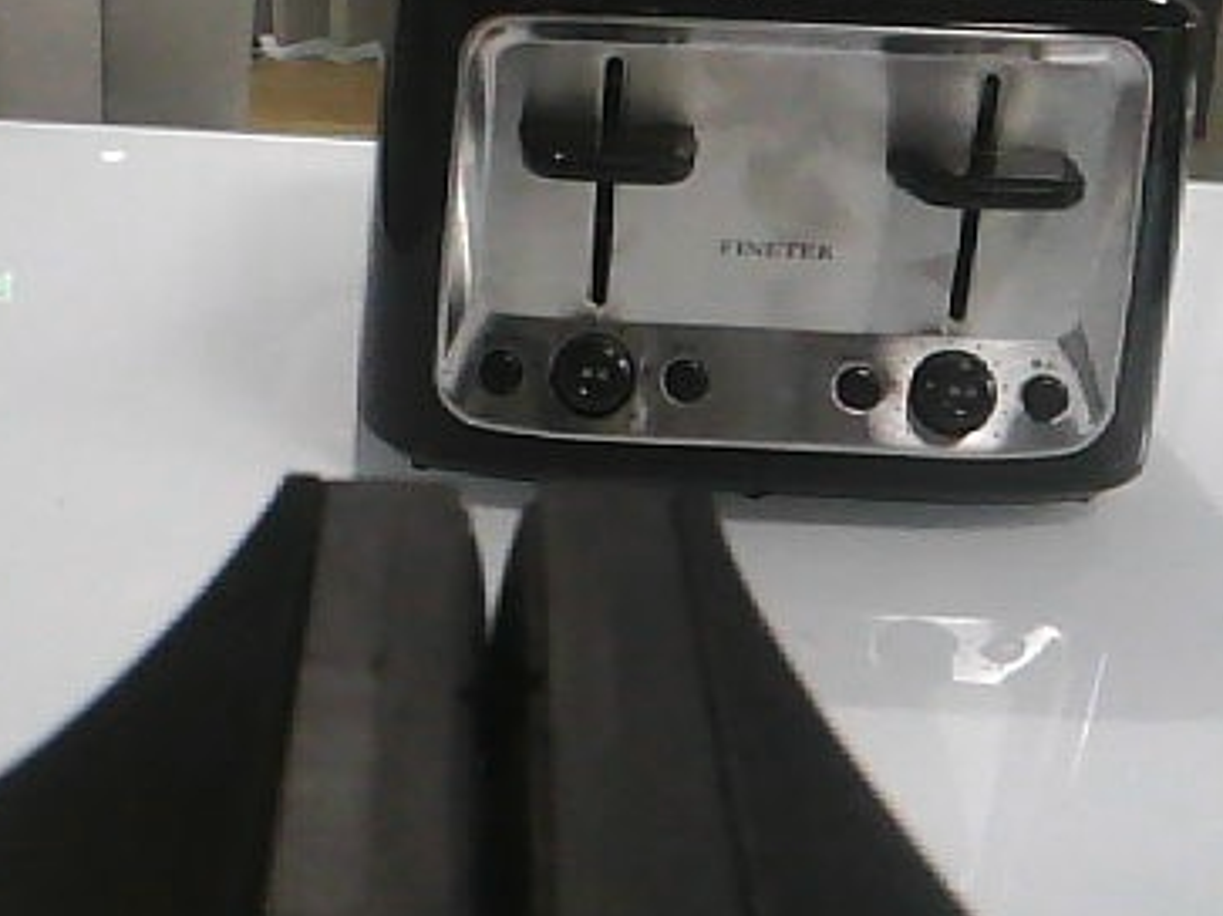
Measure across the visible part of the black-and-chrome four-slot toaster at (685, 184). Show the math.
True size ≈ 25.0 cm
Opposite edges: (377, 165), (1177, 216)
Apparent size = √((1177 - 377)² + (216 - 165)²) = 802 px
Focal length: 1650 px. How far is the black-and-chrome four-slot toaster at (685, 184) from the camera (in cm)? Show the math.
Depth = focal length · true size / apparent size = 1650 · 25.0 / 802 = 51.4 cm
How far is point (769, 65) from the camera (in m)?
0.499
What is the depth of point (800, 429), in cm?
52.6
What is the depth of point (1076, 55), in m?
0.496
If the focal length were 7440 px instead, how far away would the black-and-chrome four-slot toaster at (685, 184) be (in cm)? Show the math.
Depth = focal length · true size / apparent size = 7440 · 25.0 / 802 = 231.9 cm
